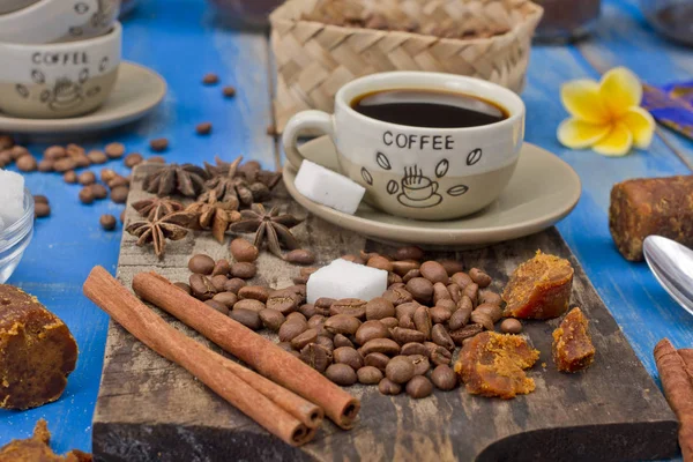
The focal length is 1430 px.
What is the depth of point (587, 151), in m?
0.774
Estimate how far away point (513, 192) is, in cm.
64.3
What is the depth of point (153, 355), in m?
0.519
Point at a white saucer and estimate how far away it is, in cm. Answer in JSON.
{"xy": [486, 226], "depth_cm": 60.9}
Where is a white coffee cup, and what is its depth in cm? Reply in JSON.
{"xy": [419, 150], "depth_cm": 58.9}
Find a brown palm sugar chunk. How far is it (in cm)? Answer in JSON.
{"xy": [497, 365], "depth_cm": 50.8}
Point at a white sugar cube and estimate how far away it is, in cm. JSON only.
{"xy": [347, 282], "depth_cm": 55.3}
